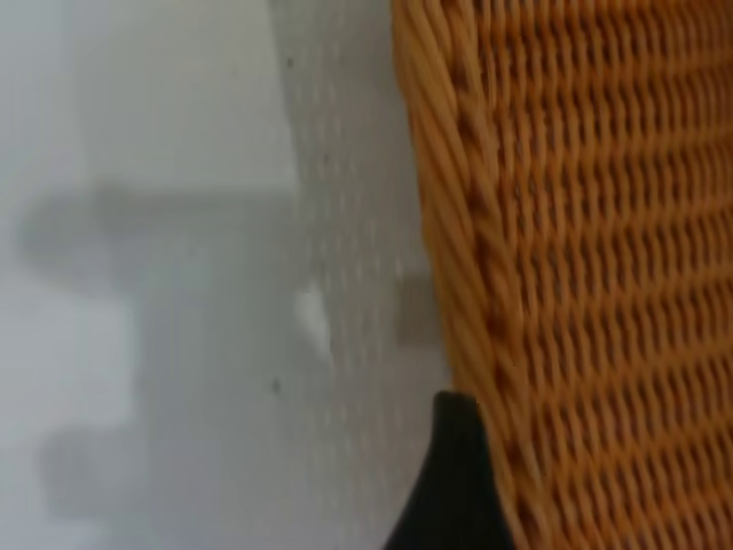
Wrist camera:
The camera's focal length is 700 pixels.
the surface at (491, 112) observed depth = 219 millimeters
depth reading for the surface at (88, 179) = 211 millimeters
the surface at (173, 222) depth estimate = 216 millimeters
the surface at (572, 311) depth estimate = 224 millimeters
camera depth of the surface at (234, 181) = 222 millimeters
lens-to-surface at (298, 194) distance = 226 millimeters
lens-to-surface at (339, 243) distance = 229 millimeters
